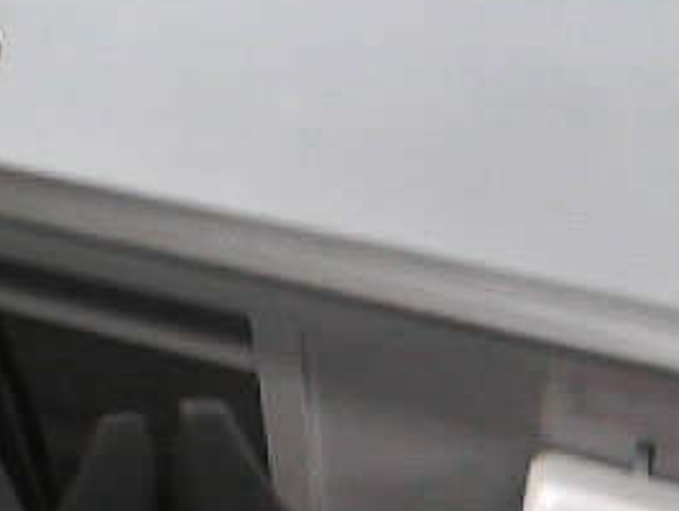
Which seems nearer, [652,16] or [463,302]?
[652,16]

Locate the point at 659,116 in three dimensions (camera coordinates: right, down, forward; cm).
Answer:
(8.8, -3.9, 36.3)

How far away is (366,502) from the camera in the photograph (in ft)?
1.885

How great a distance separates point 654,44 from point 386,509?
286 mm

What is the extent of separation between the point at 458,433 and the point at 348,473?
0.067 metres

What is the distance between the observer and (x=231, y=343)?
516 mm

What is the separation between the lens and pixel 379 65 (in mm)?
378

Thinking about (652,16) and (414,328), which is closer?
(652,16)

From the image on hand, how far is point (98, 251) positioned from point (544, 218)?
15.2 centimetres

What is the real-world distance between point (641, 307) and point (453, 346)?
5.9cm

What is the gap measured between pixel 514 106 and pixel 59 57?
148 millimetres

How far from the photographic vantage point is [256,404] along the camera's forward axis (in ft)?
1.800

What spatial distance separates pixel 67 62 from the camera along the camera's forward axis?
1.324 feet

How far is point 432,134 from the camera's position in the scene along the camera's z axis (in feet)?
1.250

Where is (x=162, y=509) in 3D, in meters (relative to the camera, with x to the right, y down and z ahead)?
(-0.013, 0.019, 0.095)

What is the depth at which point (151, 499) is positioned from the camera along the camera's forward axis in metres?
0.096

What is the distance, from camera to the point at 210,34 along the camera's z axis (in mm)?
387

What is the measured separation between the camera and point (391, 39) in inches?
14.72

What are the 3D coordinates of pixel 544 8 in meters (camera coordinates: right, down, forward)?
(0.057, -0.070, 0.360)

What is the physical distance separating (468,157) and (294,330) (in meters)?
0.130
